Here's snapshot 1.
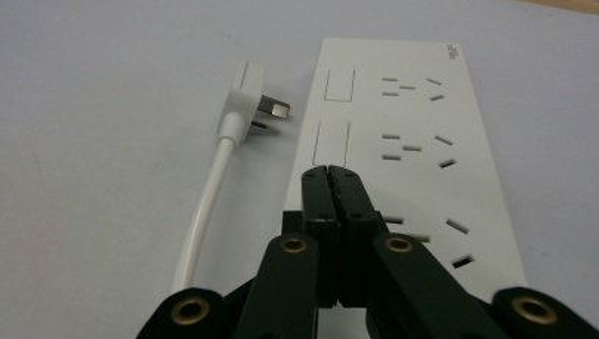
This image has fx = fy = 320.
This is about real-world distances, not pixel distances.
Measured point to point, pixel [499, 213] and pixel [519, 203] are 4.1 cm apart.
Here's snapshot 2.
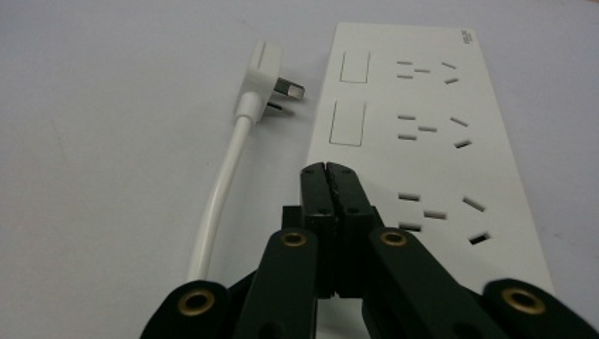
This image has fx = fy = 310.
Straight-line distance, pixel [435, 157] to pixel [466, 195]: 2.0 cm.
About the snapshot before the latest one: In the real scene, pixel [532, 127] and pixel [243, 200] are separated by 16.4 cm, point to point.
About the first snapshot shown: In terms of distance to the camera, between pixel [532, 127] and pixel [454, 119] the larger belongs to pixel [532, 127].
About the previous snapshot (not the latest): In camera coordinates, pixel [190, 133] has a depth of 19.0 cm.
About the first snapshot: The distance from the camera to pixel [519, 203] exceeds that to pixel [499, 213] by 3.0 cm.
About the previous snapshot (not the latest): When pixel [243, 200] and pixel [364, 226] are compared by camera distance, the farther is pixel [243, 200].
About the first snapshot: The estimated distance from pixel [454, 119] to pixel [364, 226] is 10.4 cm.
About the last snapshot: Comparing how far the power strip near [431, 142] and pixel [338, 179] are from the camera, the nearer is pixel [338, 179].
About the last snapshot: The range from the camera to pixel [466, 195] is 11.5 cm.
